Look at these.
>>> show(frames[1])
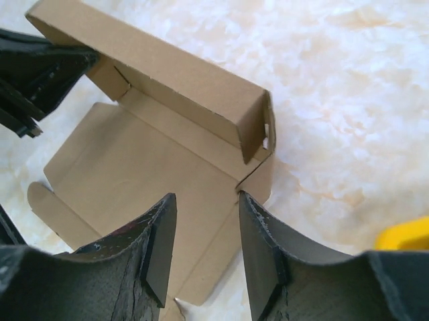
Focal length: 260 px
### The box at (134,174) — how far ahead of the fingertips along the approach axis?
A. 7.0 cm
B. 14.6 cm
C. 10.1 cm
C

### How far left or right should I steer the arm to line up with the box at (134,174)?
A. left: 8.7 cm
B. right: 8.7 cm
A

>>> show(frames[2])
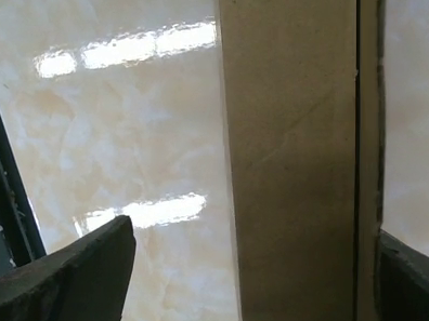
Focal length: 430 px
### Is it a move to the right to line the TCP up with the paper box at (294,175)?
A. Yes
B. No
A

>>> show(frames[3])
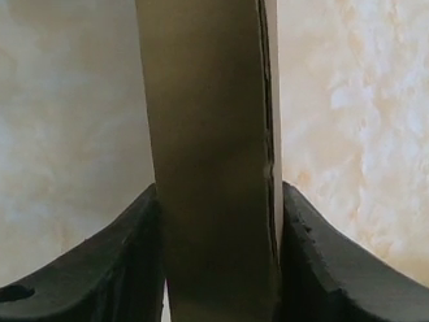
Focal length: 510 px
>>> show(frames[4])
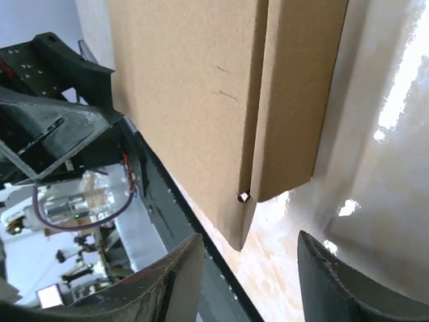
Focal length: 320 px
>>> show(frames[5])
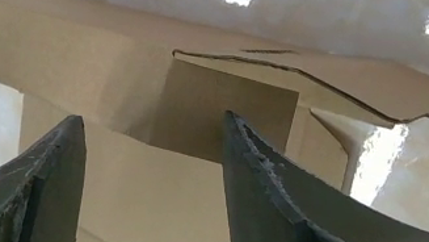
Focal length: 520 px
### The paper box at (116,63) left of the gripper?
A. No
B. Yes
B

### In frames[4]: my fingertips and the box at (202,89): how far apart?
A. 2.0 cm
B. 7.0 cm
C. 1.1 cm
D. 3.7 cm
B

